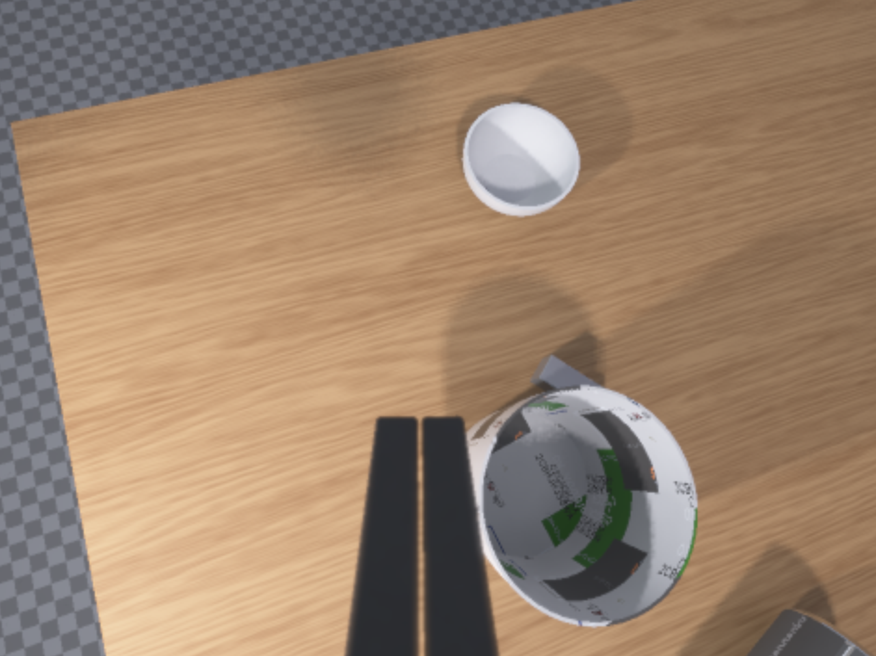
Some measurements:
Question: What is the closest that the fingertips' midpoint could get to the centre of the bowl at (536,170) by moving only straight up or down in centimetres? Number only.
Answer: 25

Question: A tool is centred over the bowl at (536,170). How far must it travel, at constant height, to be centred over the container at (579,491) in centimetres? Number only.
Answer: 25

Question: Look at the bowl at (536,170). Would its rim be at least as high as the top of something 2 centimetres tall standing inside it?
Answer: yes

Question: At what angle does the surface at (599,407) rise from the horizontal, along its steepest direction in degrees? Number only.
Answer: 88

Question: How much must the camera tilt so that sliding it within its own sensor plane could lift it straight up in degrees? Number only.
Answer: 75

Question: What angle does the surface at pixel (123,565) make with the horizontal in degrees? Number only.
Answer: 0

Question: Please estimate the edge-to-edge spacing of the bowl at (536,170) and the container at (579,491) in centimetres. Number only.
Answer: 14

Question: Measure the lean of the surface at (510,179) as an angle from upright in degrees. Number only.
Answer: 90

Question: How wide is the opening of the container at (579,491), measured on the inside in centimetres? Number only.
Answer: 11

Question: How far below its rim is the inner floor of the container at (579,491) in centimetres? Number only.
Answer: 12

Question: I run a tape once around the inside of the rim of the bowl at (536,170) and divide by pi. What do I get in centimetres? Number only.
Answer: 9

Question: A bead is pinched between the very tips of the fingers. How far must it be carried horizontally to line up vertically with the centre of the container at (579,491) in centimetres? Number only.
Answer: 11

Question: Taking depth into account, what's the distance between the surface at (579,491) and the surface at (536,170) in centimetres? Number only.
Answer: 26

